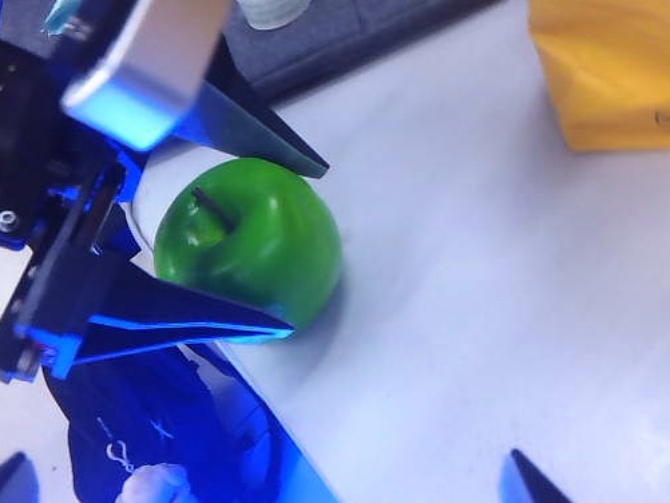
**Question:** Depth comparison between the spot at [665, 216] and the spot at [380, 82]: which is farther?
**Answer:** The spot at [380, 82], it's more distant.

**Question:** What's the camera's distance to the spot at [264, 83]? [millimeters]
**Answer:** About 374 millimeters from the camera.

**Question:** what depth is the spot at [585, 447] at
[millimeters]
**Answer:** About 218 millimeters from the camera.

**Question:** Depth reading at the spot at [404, 113]? [millimeters]
**Answer:** Somewhere near 338 millimeters.

**Question:** Tell me how far into the scene the spot at [213, 289] sits, measured from the camera. [millimeters]
**Answer:** About 238 millimeters.

**Question:** Can you tell how far the spot at [27, 34] is from the camera? [millimeters]
**Answer:** Maybe 491 millimeters.

